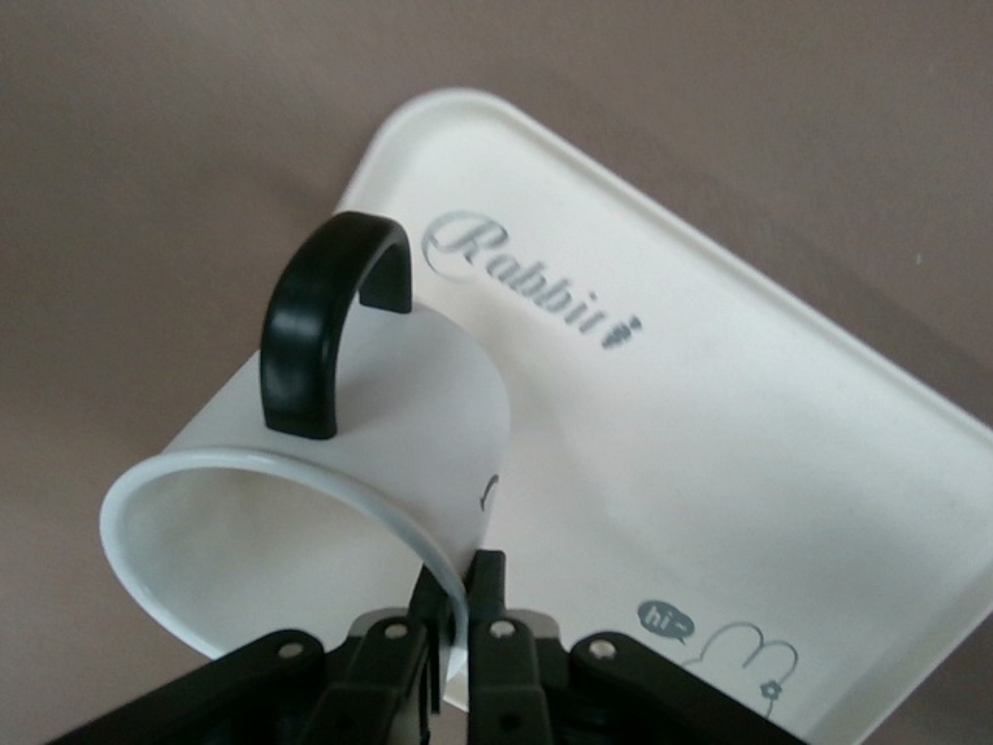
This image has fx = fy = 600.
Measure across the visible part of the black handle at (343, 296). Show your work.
Physical size ≈ 5.3 cm
Endpoints: (265, 426), (390, 220)
Size in the image = √((390 - 265)² + (426 - 220)²) = 241 px
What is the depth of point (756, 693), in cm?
26.8
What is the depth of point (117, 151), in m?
0.216
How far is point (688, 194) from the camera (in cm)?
21.6
